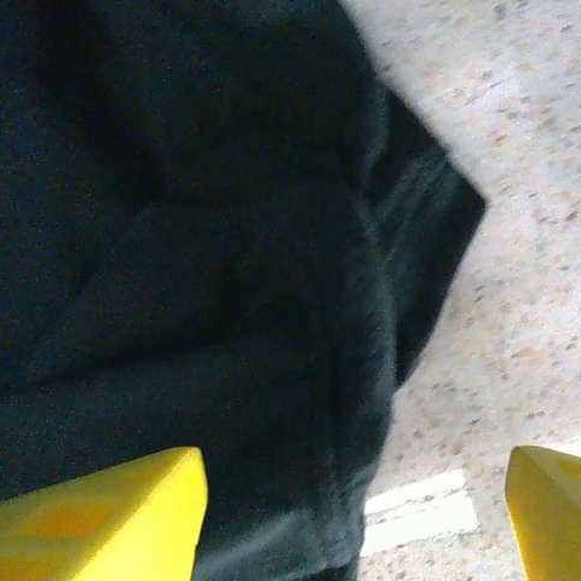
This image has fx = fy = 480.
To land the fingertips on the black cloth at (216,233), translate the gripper 0.043 metres left, 0.025 metres up and 0.072 metres forward.
